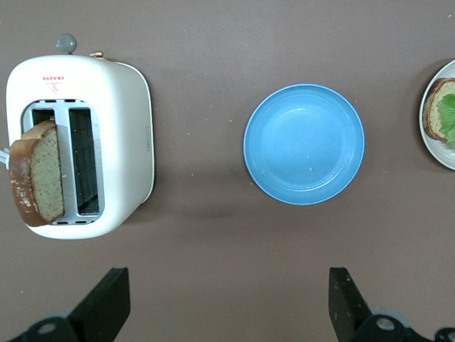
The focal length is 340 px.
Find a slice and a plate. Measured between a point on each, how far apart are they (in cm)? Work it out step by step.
Slice: at (34, 164), depth ≈ 34.5 cm
Plate: at (304, 142), depth ≈ 56.7 cm
Gap across the image ≈ 31.2 cm
Depth gap = 56.7 - 34.5 = 22.2 cm
Distance = √(gap across the image² + depth gap²) = √(31.2² + 22.2²) = 38.3 cm
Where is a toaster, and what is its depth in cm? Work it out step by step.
Pixel: (96, 96)
Edge pixels: (75, 55), (88, 237)
Size in pixels = √((88 - 75)² + (237 - 55)²) = 182 px
Actual size ≈ 21.6 cm
Depth = focal length × actual size / size in pixels = 340 × 21.6 / 182 = 40.4 cm
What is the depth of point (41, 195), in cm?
35.4
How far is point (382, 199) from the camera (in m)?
0.595
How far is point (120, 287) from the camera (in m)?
0.142
